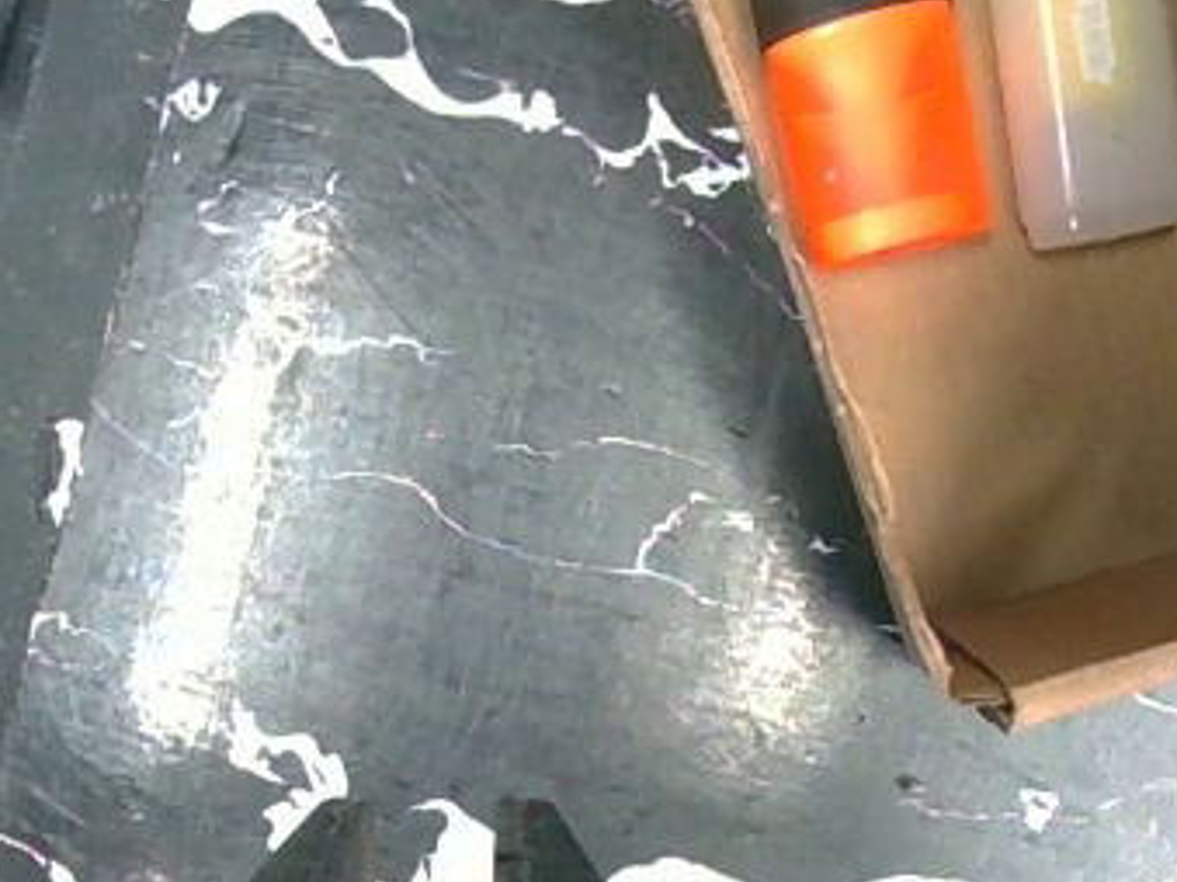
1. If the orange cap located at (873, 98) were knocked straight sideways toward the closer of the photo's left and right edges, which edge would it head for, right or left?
right
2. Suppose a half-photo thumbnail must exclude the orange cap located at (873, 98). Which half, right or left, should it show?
left
